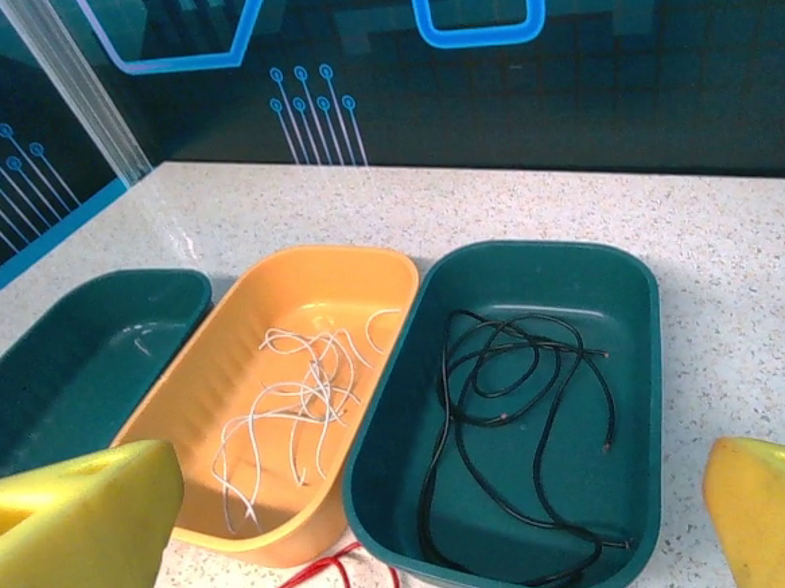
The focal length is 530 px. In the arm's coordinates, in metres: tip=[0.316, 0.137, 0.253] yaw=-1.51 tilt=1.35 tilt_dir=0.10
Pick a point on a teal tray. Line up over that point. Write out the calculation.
Teal tray: at (590, 285)
Going straight down, the gripper lands: below the image
Error right in the image ≈ 0.083 m
Error up in the image ≈ 0.255 m
Image right, in the arm's axes = (cos(yaw), sin(yaw)) = (cos(-1.51), sin(-1.51)) = (0.061, -0.998)
Image up, in the arm's axes = (-sin(yaw), cos(yaw)) = (0.998, 0.061)
Move = error right * image right + error up * image up = 0.083 * (0.061, -0.998) + 0.255 * (0.998, 0.061) = (0.260, -0.067) m
Goal = tip + move = (0.316, 0.137) + (0.260, -0.067) = (0.576, 0.070) m
Length of the move = sqrt(0.260^2 + (-0.067)^2) = 0.268 m
Lined up before moving (within 0.02 m)? 0.268 >= 0.02, so no
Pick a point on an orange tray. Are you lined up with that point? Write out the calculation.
Orange tray: at (306, 289)
Going straight down, the gripper lands: below the image
Error right in the image ≈ -0.158 m
Error up in the image ≈ 0.312 m
Image right, in the arm's axes = (cos(yaw), sin(yaw)) = (cos(-1.51), sin(-1.51)) = (0.061, -0.998)
Image up, in the arm's axes = (-sin(yaw), cos(yaw)) = (0.998, 0.061)
Move = error right * image right + error up * image up = -0.158 * (0.061, -0.998) + 0.312 * (0.998, 0.061) = (0.302, 0.177) m
Goal = tip + move = (0.316, 0.137) + (0.302, 0.177) = (0.618, 0.314) m
Length of the move = sqrt(0.302^2 + 0.177^2) = 0.350 m
Lined up (within 0.02 m)? 0.350 >= 0.02, so no
